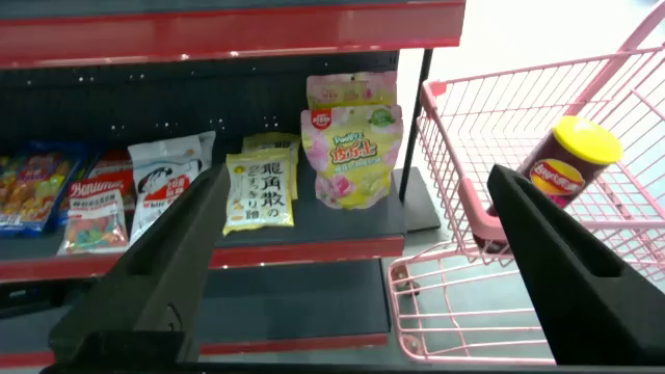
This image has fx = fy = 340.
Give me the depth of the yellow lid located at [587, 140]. About 14 inches.
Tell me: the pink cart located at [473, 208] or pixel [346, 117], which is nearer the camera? The pink cart located at [473, 208].
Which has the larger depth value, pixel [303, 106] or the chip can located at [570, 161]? Pixel [303, 106].
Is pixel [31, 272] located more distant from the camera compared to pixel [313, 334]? No.
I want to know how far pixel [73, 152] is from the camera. About 29 inches.
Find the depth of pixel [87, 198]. About 25 inches.
